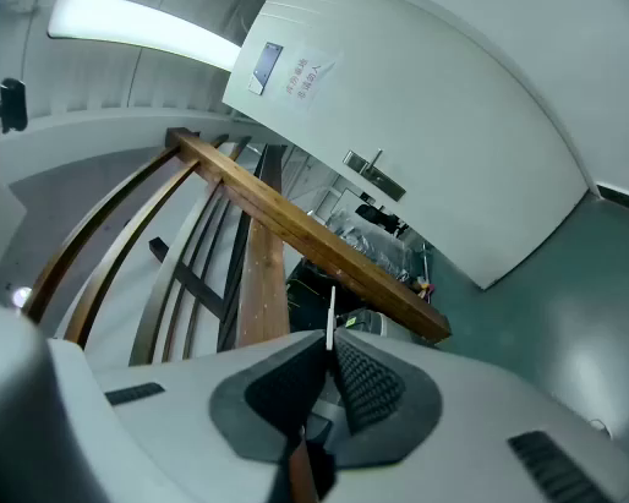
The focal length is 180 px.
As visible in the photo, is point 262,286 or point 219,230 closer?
point 262,286

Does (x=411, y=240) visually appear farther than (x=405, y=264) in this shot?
Yes

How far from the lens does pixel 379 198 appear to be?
34.57 inches

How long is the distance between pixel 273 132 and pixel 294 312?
2.175 m

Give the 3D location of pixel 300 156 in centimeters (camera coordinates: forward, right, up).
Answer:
(351.6, -30.8, 194.7)

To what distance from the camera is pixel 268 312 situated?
70.7cm

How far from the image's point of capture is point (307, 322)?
1.298 metres

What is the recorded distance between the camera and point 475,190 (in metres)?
0.661

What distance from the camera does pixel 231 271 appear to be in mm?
2200

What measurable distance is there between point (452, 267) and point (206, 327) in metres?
2.353

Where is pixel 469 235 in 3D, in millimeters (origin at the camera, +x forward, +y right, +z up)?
(775, 799, 75)

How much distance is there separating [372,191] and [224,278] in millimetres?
1972

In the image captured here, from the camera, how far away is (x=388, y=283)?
99.5 cm

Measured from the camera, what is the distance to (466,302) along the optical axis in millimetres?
991

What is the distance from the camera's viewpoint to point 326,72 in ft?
2.118

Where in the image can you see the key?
[331,315]

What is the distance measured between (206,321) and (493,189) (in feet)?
8.062

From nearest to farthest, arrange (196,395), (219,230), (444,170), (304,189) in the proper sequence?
(196,395), (444,170), (219,230), (304,189)
